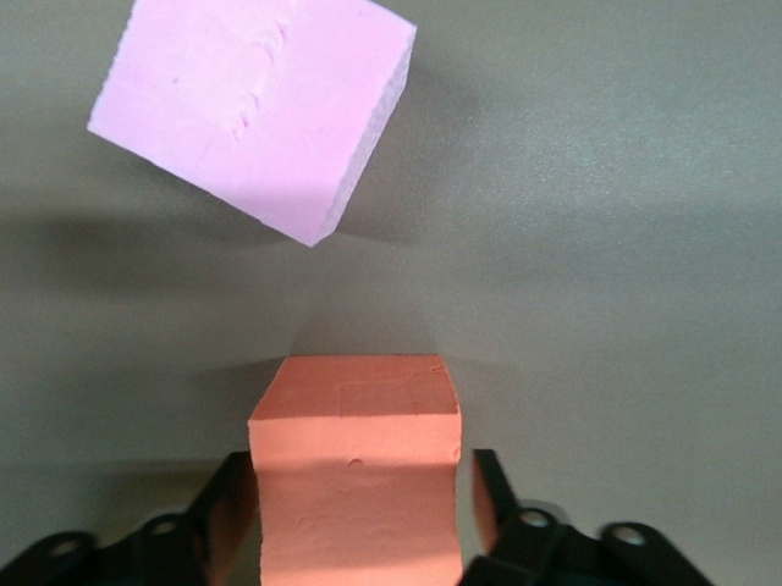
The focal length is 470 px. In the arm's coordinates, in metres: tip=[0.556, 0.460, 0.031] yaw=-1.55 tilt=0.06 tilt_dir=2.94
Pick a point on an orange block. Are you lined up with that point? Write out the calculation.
Orange block: pixel (357, 434)
Where the gripper would land: (362, 466)
Error right in the image ~ 0.000 m
Error up in the image ~ 0.024 m
Image right, in the arm's axes = (cos(yaw), sin(yaw)) = (cos(-1.55), sin(-1.55)) = (0.021, -1.000)
Image up, in the arm's axes = (-sin(yaw), cos(yaw)) = (1.000, 0.021)
Move = error right * image right + error up * image up = 0.000 * (0.021, -1.000) + 0.024 * (1.000, 0.021) = (0.024, 0.001) m
Goal = tip + move = (0.556, 0.460) + (0.024, 0.001) = (0.580, 0.461) m
Length of the move = sqrt(0.024**2 + 0.001**2) = 0.024 m
Lined up (within 0.02 m)? 0.024 >= 0.02, so no
